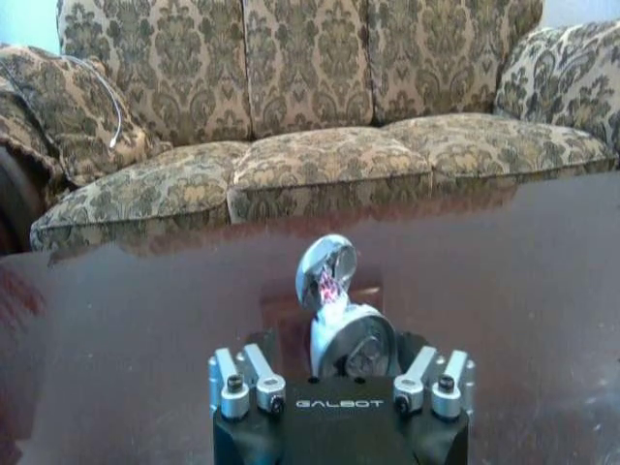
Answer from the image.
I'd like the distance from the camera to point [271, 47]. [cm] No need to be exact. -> about 130 cm
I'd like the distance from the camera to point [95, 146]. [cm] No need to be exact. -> about 99 cm
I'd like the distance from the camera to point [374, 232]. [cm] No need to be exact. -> about 39 cm
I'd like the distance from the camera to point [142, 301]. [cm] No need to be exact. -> about 31 cm
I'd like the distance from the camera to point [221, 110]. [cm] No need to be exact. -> about 131 cm
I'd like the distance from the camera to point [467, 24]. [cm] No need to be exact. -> about 129 cm
